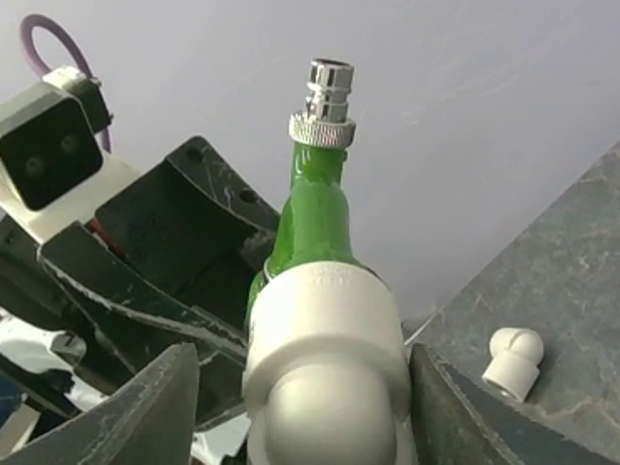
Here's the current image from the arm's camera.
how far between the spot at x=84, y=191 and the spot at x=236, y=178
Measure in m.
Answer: 0.071m
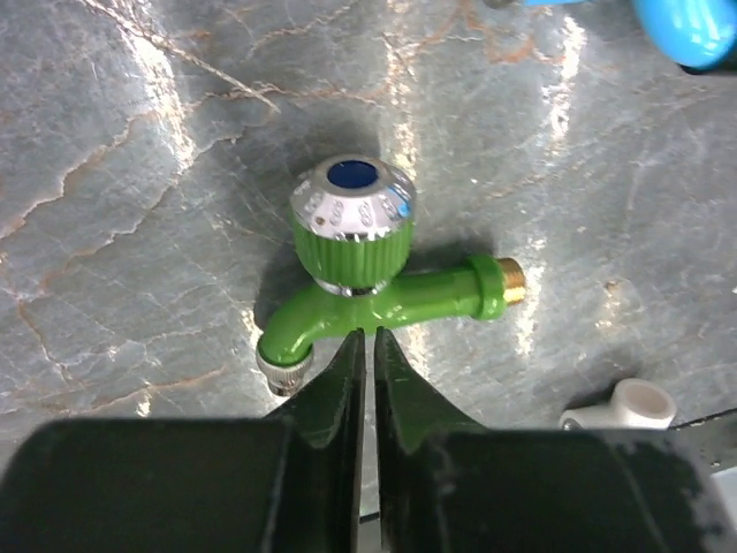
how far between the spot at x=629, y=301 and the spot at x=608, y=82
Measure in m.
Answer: 0.127m
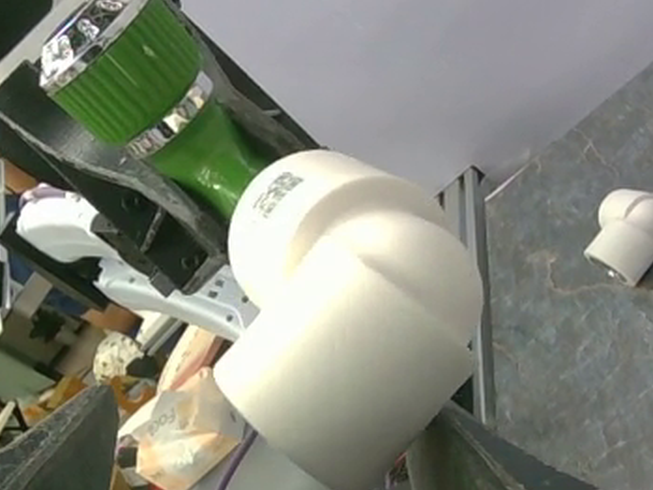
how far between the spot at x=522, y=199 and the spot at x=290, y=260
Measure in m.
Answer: 0.570m
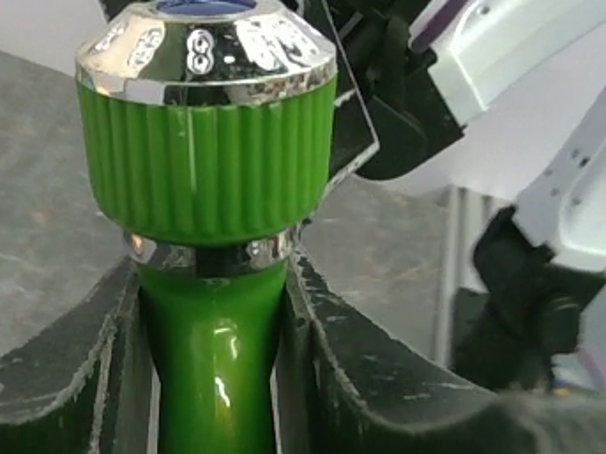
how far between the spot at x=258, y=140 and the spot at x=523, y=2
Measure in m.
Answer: 0.319m
